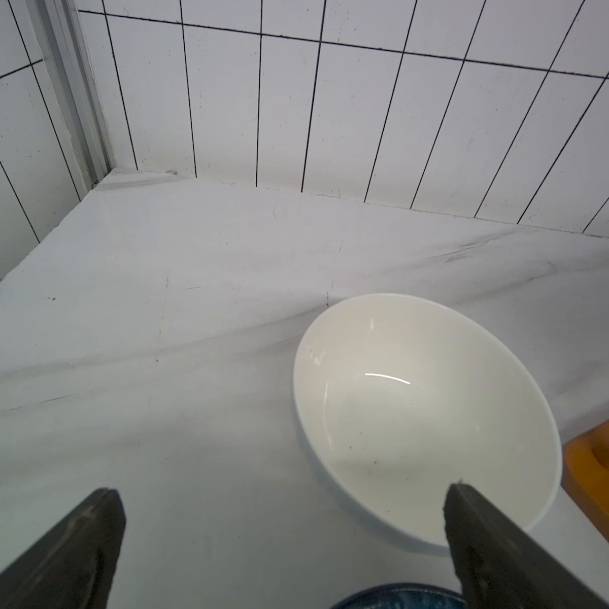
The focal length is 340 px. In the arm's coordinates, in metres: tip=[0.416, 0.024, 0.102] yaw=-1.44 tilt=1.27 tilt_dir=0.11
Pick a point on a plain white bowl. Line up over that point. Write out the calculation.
Plain white bowl: pixel (424, 409)
Where the gripper would land: (256, 570)
Offset right in the picture ~ 0.095 m
Offset up in the picture ~ 0.072 m
Picture right, in the arm's axes = (cos(yaw), sin(yaw)) = (cos(-1.44), sin(-1.44)) = (0.130, -0.991)
Picture up, in the arm's axes = (-sin(yaw), cos(yaw)) = (0.991, 0.130)
Move = offset right * picture right + offset up * picture up = 0.095 * (0.130, -0.991) + 0.072 * (0.991, 0.130) = (0.084, -0.085) m
Target = tip + move = (0.416, 0.024) + (0.084, -0.085) = (0.500, -0.061) m
Distance to move = sqrt(0.084**2 + (-0.085)**2) = 0.120 m
Lined up before the move (within 0.02 m)? 0.120 >= 0.02, so no
